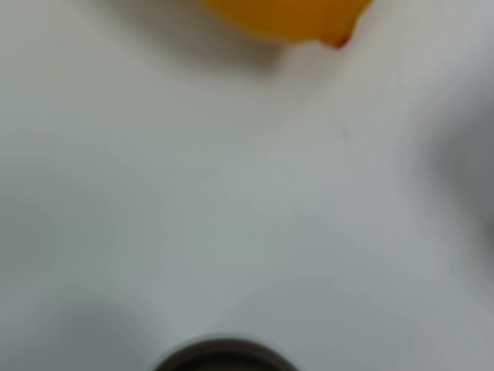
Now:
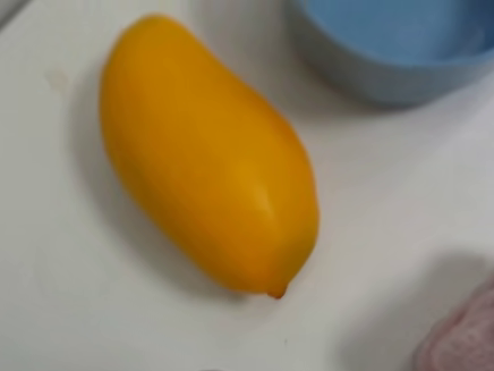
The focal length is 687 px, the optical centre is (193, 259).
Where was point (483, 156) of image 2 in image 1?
out of view
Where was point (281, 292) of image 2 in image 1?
[344, 35]
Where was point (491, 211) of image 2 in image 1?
out of view
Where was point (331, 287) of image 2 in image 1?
[419, 38]
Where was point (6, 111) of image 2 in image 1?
out of view
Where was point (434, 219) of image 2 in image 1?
out of view
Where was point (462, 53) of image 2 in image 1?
out of view
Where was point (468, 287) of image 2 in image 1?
out of view
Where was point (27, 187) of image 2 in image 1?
out of view
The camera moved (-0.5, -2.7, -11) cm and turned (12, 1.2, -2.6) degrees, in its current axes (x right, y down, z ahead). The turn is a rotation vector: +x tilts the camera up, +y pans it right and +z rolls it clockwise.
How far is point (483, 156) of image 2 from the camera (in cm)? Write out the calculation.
Match in image 1: out of view, so can't triangulate
Estimated depth: about 28.9 cm
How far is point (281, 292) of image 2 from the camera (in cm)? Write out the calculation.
Match in image 1: (344, 35)
Lens distortion: small
Without the rotation = (344, 35) rotated by (-12, -1.2, 2.6) degrees = (329, 193)
Parallax in y = 193 - 292 = -99 px
Pixels from centre = 193 - 259 = -66 px
Depth = (focal length * move down - pixels from centre * move ahead) / parallax = (687 * (-2.7) - (-66) * (-11)) / (-99) = (-1854.9 - 726) / (-99) = -2580.9 / (-99) = 26.1 cm
